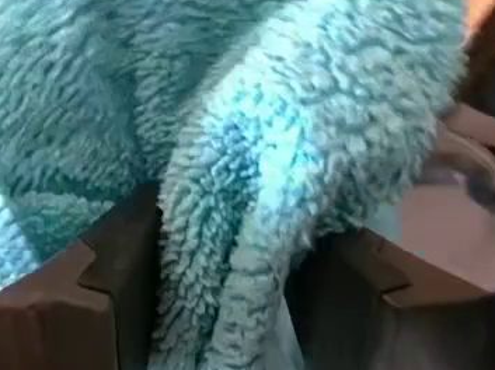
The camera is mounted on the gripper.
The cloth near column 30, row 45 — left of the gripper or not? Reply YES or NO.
YES.
